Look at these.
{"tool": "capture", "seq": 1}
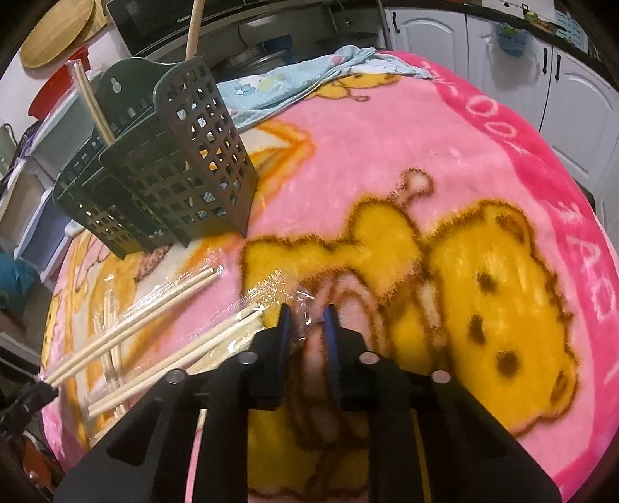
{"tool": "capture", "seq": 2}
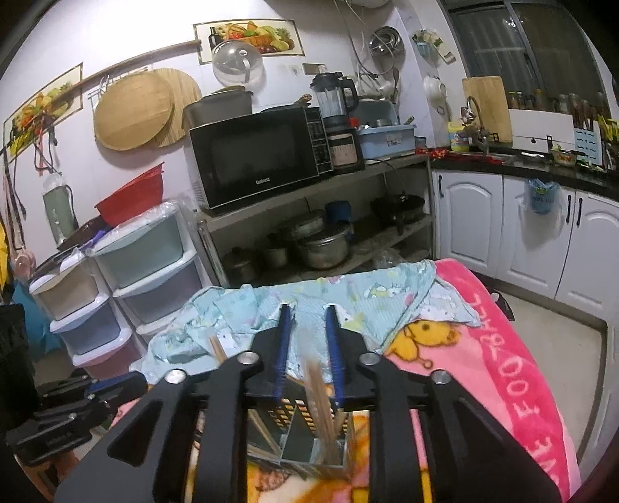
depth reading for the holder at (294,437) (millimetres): 197
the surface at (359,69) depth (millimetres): 1172
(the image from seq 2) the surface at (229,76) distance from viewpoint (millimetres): 847
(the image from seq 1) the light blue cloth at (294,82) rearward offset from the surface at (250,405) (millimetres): 219
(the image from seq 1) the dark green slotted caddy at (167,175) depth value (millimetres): 121
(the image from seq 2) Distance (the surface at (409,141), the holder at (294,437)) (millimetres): 1329
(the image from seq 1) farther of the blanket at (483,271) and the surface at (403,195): surface at (403,195)
